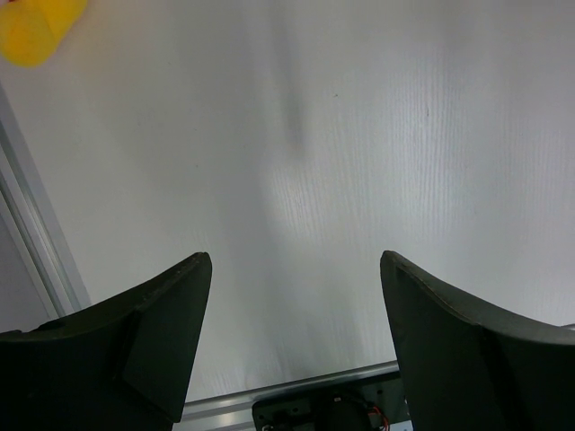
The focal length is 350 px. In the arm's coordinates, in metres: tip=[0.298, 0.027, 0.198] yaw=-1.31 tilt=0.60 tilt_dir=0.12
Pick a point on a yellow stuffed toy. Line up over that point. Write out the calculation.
Yellow stuffed toy: at (34, 26)
Spot straight below the gripper: (277, 183)
Gap right in the image ≈ -0.158 m
Gap up in the image ≈ 0.117 m
Image right, in the arm's axes = (cos(yaw), sin(yaw)) = (cos(-1.31), sin(-1.31)) = (0.258, -0.966)
Image up, in the arm's axes = (-sin(yaw), cos(yaw)) = (0.966, 0.258)
Move = gap right · image right + gap up · image up = -0.158 · (0.258, -0.966) + 0.117 · (0.966, 0.258) = (0.072, 0.183) m
Target = tip + move = (0.298, 0.027) + (0.072, 0.183) = (0.370, 0.210) m
Length of the move = √(0.072² + 0.183²) = 0.197 m
Lined up to begin with (within 0.02 m)? 0.197 ≥ 0.02, so no
